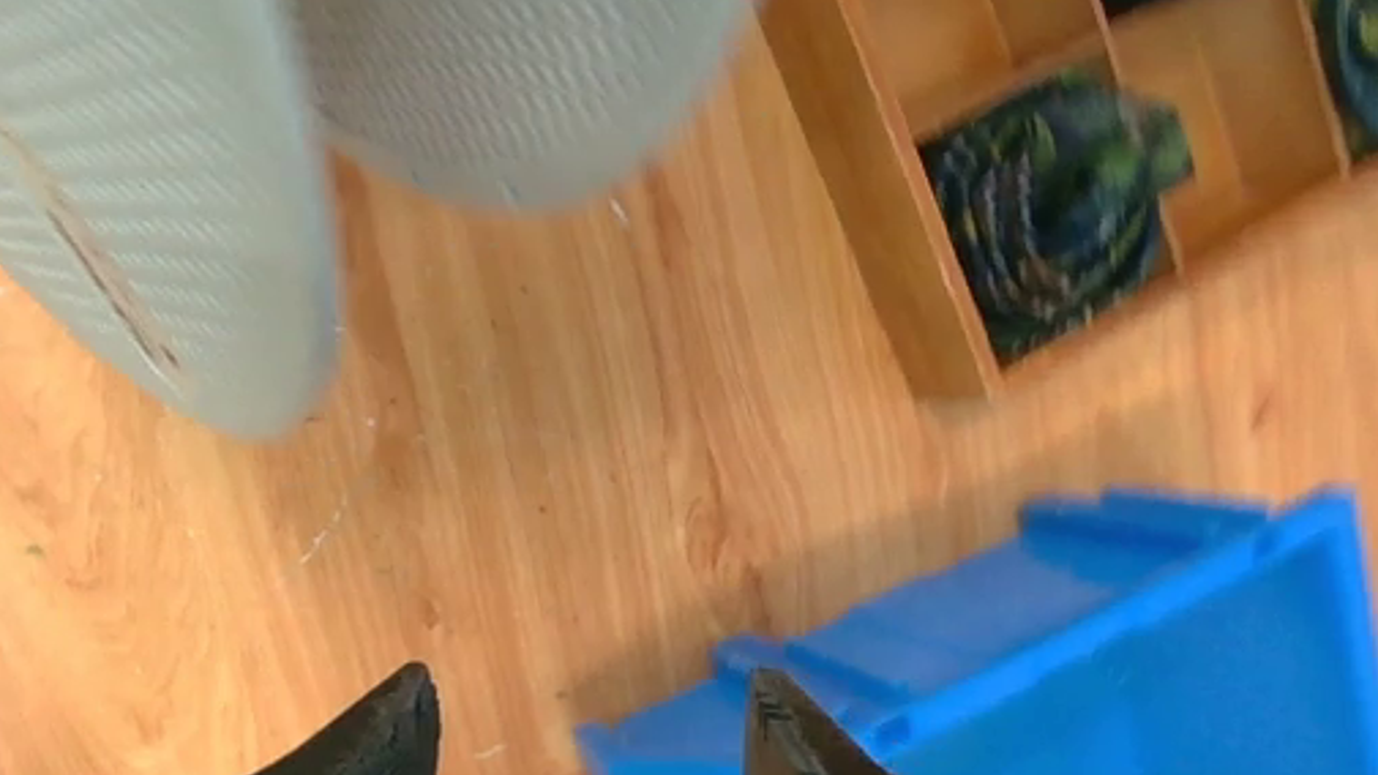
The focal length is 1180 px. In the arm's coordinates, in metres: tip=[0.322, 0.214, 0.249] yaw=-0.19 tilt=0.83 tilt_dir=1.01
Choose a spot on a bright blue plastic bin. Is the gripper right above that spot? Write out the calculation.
Bright blue plastic bin: pixel (1114, 683)
Going straight down, the gripper lands at: (341, 529)
Error right in the image ~ 0.304 m
Error up in the image ~ -0.071 m
Image right, in the arm's axes = (cos(yaw), sin(yaw)) = (cos(-0.19), sin(-0.19)) = (0.982, -0.189)
Image up, in the arm's axes = (-sin(yaw), cos(yaw)) = (0.189, 0.982)
Move = error right * image right + error up * image up = 0.304 * (0.982, -0.189) + (-0.071) * (0.189, 0.982) = (0.285, -0.127) m
New position = tip + move = (0.322, 0.214) + (0.285, -0.127) = (0.607, 0.087) m
Length of the move = sqrt(0.285**2 + (-0.127)**2) = 0.312 m
Lined up (within 0.02 m)? 0.312 >= 0.02, so no
